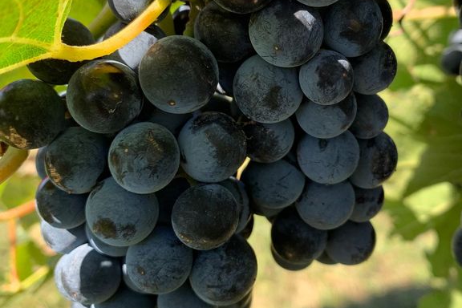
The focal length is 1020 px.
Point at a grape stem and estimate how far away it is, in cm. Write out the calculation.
Pixel: (110, 41)
Opposite edges: (41, 57), (169, 2)
Size in the image = sqrt((169 - 41)^2 + (57 - 2)^2) = 139 px
Real size ≈ 2.9 cm
Depth = focal length * real size / size in the image = 1020 * 2.9 / 139 = 21.3 cm
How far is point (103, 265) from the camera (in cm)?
22.8
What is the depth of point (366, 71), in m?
0.222
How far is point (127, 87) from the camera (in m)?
0.210
